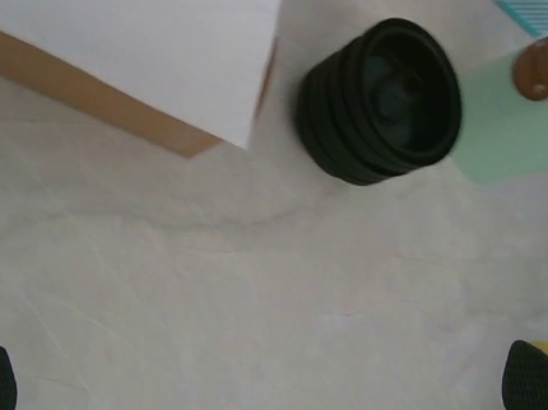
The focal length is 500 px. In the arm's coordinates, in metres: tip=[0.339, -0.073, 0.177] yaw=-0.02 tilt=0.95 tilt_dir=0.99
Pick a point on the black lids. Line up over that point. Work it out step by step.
Black lids: at (382, 102)
Going straight down, the gripper lands at: (36, 352)
Offset right in the image ≈ 0.169 m
Offset up in the image ≈ 0.141 m
Image right, in the arm's axes = (cos(yaw), sin(yaw)) = (cos(-0.02), sin(-0.02)) = (1.000, -0.020)
Image up, in the arm's axes = (-sin(yaw), cos(yaw)) = (0.020, 1.000)
Move = offset right · image right + offset up · image up = 0.169 · (1.000, -0.020) + 0.141 · (0.020, 1.000) = (0.172, 0.138) m
New position = tip + move = (0.339, -0.073) + (0.172, 0.138) = (0.511, 0.065) m
Length of the move = √(0.172² + 0.138²) = 0.221 m
Lined up already (within 0.02 m)? 0.221 ≥ 0.02, so no
